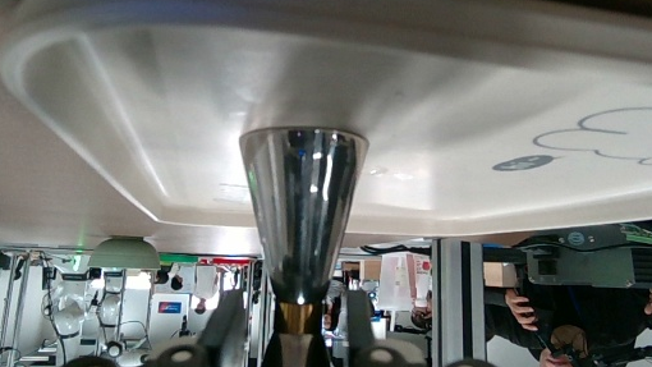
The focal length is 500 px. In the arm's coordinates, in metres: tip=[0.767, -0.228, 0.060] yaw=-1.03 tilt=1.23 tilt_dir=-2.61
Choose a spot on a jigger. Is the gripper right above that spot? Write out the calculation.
Jigger: pixel (301, 169)
Spot straight below the gripper: (297, 156)
Error right in the picture ≈ 0.005 m
Error up in the picture ≈ 0.039 m (measured in the arm's xy plane; from this camera angle, the point appears below the landing spot)
Picture right, in the arm's axes = (cos(yaw), sin(yaw)) = (cos(-1.03), sin(-1.03)) = (0.515, -0.857)
Picture up, in the arm's axes = (-sin(yaw), cos(yaw)) = (0.857, 0.515)
Move = error right × picture right + error up × picture up = 0.005 × (0.515, -0.857) + 0.039 × (0.857, 0.515) = (0.036, 0.016) m
Target = tip + move = (0.767, -0.228) + (0.036, 0.016) = (0.803, -0.212) m
Distance to move = √(0.036² + 0.016²) = 0.039 m
Lined up (within 0.02 m)? 0.039 ≥ 0.02, so no
